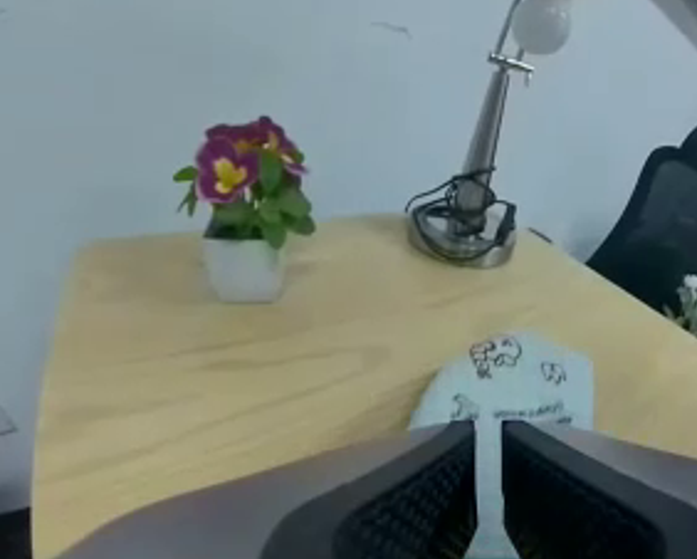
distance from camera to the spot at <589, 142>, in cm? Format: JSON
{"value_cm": 96.7}
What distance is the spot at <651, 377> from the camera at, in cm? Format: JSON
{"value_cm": 28.3}
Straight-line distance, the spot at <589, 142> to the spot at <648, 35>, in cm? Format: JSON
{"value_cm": 46.3}
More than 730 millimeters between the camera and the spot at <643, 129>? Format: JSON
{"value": true}
